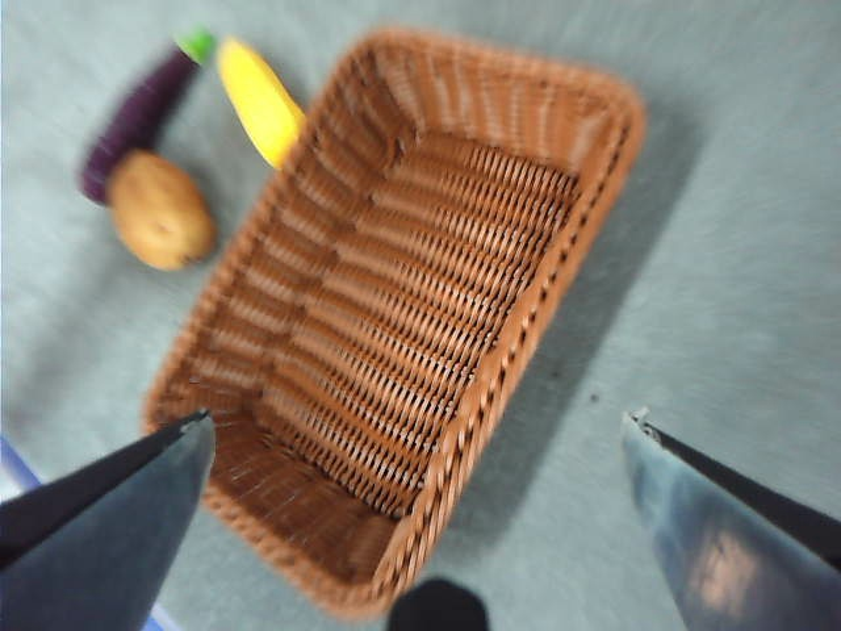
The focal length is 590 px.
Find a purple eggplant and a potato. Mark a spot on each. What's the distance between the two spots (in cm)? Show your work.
Purple eggplant: pixel (138, 121), depth ≈ 46.6 cm
Potato: pixel (164, 224), depth ≈ 40.5 cm
Difference across the image ≈ 10.1 cm
Depth difference = 46.6 − 40.5 = 6.1 cm
Distance = √(difference across the image² + depth difference²) = √(10.1² + 6.1²) = 11.8 cm
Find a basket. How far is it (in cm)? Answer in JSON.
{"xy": [355, 347], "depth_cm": 36.1}
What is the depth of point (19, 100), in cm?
57.8
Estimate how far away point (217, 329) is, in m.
0.342
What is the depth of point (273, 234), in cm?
34.6
